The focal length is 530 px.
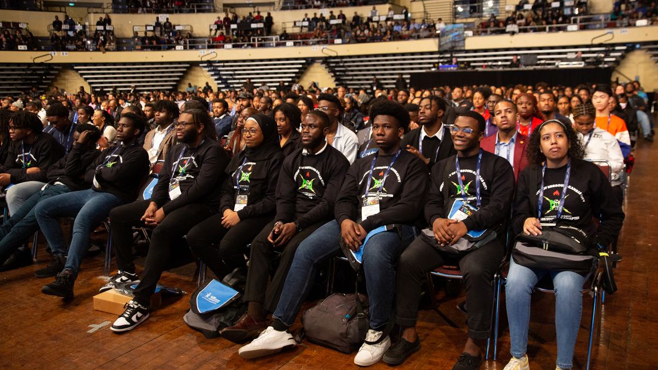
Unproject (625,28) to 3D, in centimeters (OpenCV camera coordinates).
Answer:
(1032, -546, 1824)

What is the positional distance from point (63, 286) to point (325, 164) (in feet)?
6.99

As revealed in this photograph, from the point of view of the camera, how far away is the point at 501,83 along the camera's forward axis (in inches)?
643

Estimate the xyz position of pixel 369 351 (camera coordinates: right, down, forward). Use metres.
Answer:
(0.23, 0.94, 2.97)

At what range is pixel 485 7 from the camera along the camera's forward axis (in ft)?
74.5

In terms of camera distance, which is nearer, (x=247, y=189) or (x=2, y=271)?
(x=247, y=189)

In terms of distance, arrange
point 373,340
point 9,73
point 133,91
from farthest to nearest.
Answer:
1. point 9,73
2. point 133,91
3. point 373,340

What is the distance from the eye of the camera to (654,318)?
3.30 m

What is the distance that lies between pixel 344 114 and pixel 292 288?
5296 mm

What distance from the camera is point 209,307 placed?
3415 mm

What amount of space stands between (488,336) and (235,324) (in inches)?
58.5

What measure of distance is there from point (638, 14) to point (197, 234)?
19.7 metres

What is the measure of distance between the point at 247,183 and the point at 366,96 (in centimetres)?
796

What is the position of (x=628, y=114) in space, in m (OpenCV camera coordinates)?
(4.72, -1.11, 8.25)

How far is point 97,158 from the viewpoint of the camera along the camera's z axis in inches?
190

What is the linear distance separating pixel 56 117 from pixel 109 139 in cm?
93

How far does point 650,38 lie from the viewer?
17.9 m

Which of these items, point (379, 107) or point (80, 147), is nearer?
point (379, 107)

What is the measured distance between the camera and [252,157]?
4.00 meters

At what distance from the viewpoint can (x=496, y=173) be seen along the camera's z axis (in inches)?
125

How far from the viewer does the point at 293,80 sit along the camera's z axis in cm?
2339

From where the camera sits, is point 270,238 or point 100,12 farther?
point 100,12

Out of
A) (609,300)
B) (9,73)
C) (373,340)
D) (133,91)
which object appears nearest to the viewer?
(373,340)
